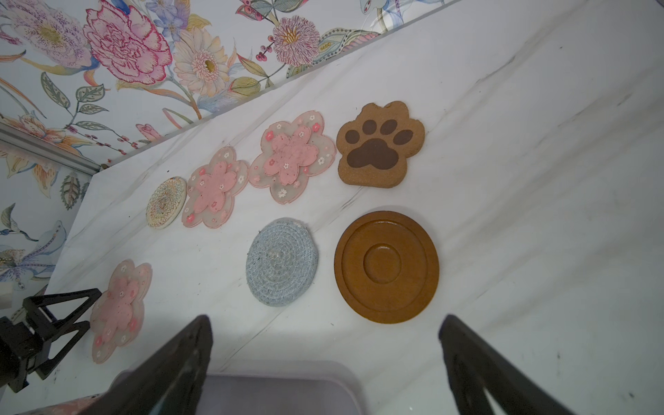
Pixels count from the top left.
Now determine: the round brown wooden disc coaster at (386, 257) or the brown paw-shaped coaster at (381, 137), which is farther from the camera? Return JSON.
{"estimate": "brown paw-shaped coaster"}
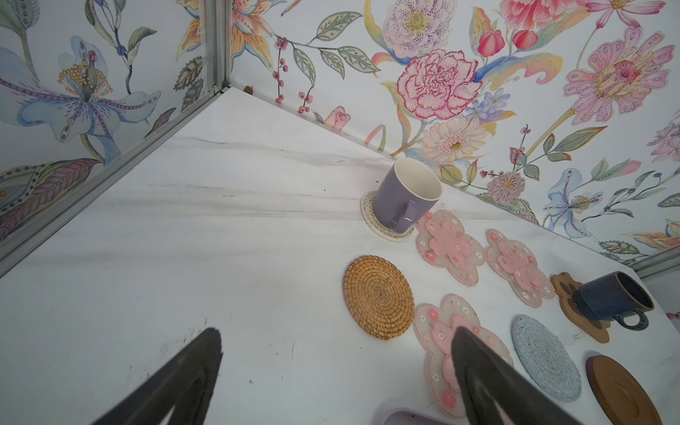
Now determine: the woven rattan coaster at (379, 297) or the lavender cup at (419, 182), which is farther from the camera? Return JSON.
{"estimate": "lavender cup"}
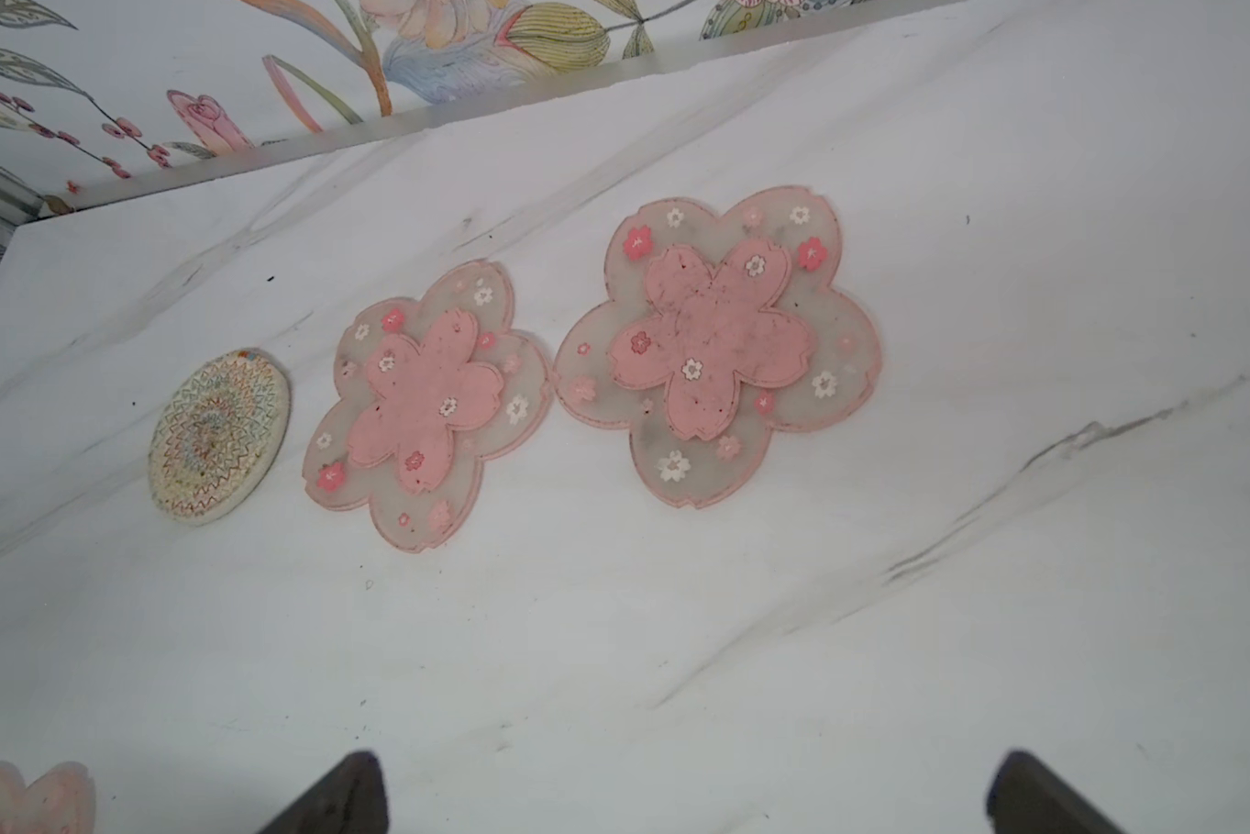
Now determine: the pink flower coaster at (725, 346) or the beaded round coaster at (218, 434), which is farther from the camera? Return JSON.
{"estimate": "beaded round coaster"}
